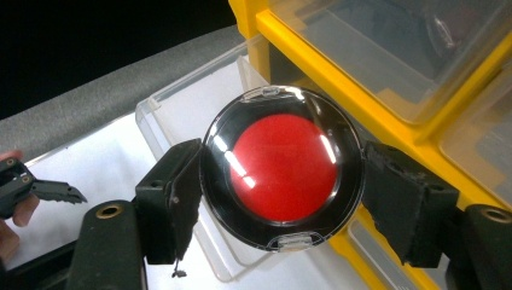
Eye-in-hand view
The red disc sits 8.4 cm from the camera.
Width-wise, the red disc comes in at 3.4 cm.
